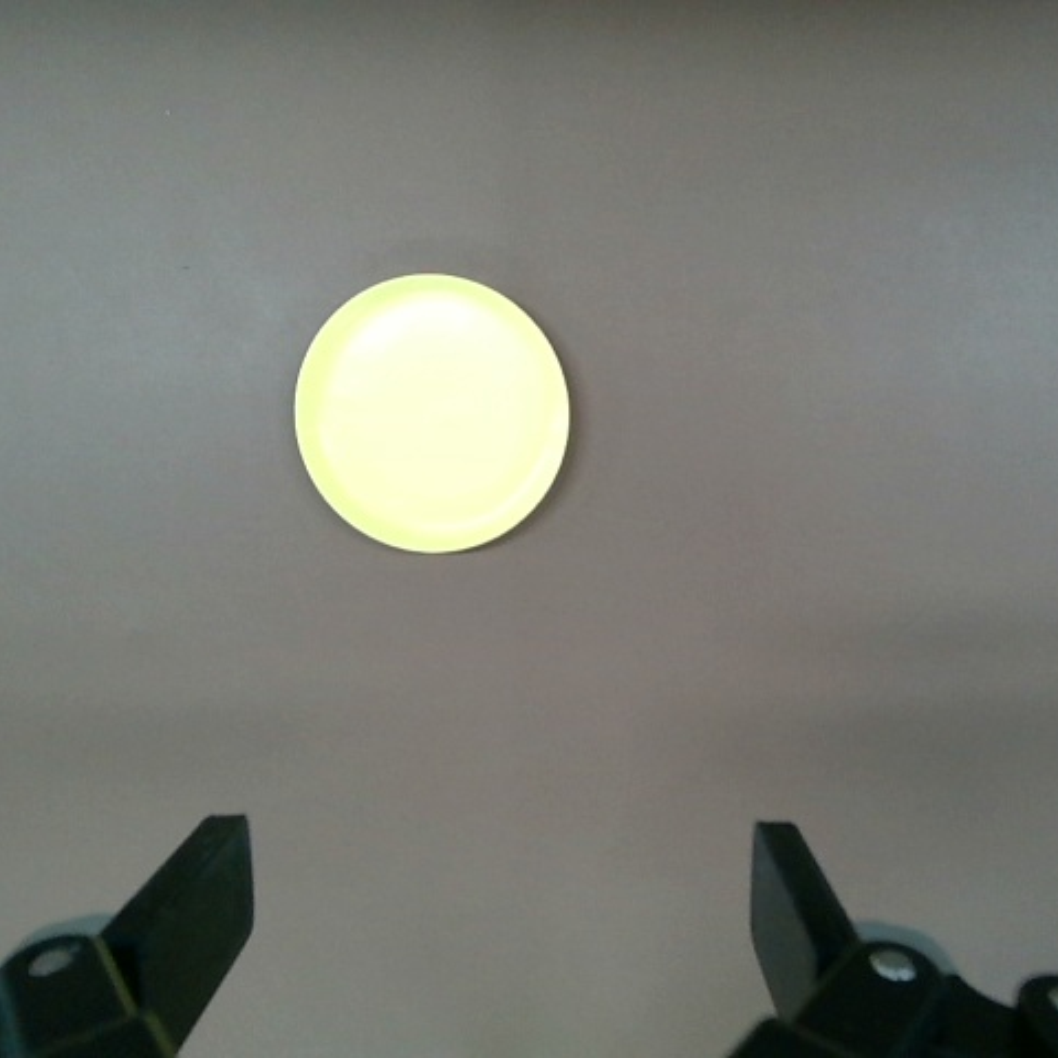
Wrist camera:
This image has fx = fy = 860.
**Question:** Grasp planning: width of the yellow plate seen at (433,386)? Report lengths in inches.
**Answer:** 7.3 inches, roughly.

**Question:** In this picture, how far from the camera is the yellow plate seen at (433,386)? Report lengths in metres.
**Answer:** The camera is 0.585 metres from the yellow plate seen at (433,386).

